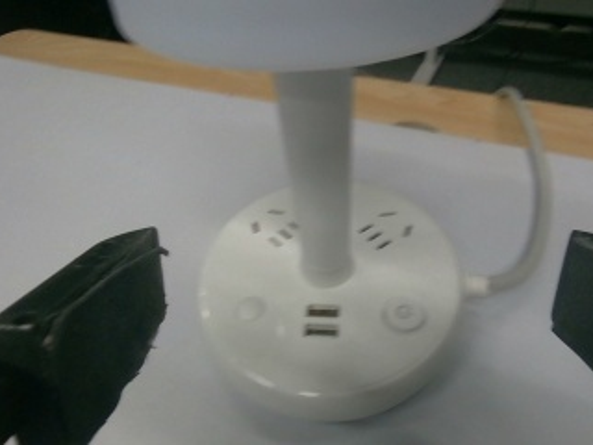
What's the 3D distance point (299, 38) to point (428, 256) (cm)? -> Around 13.4 cm.
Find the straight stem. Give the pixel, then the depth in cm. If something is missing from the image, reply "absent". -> (317, 175), 13.1 cm
